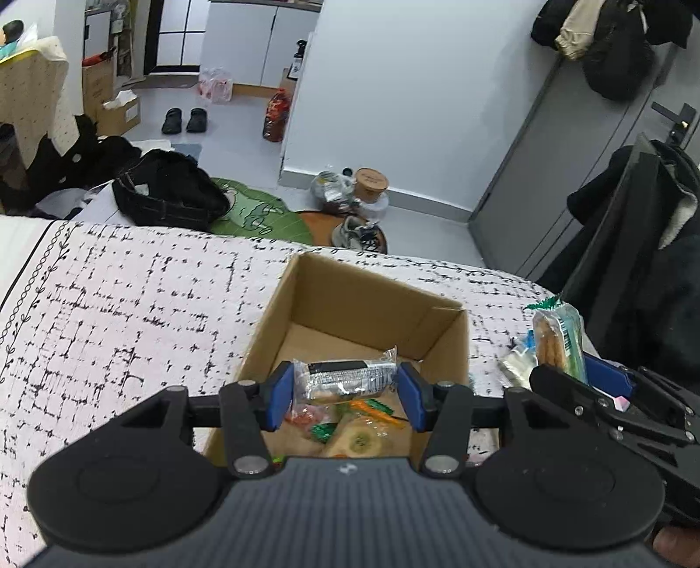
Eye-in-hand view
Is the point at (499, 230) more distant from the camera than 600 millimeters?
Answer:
Yes.
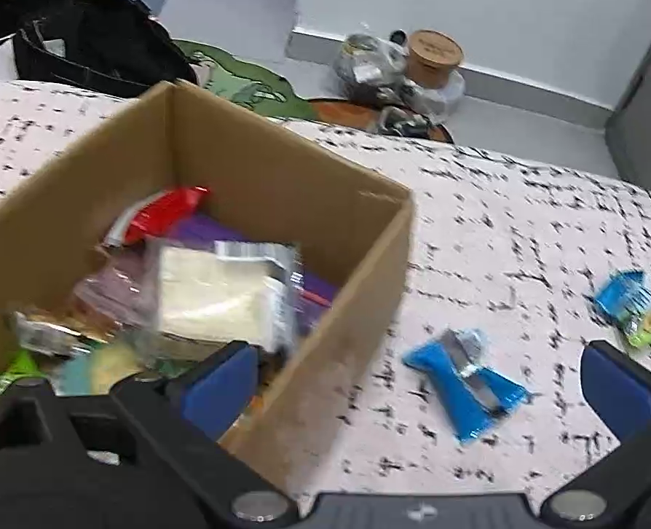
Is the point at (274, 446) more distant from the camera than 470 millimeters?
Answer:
No.
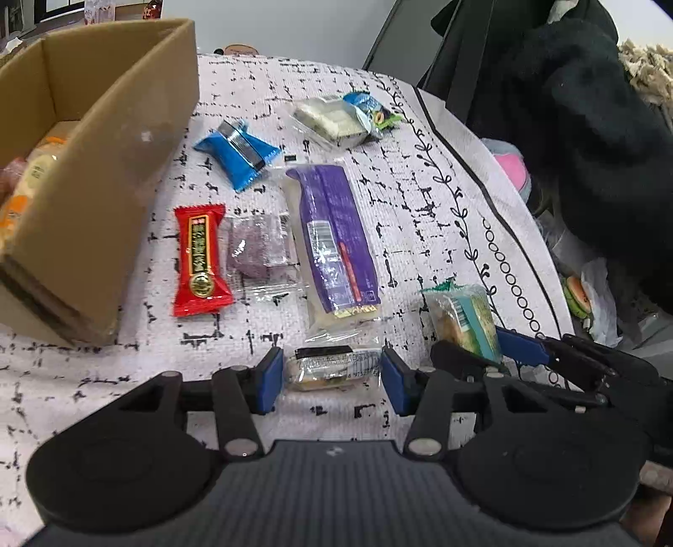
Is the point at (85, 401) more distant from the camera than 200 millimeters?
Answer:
No.
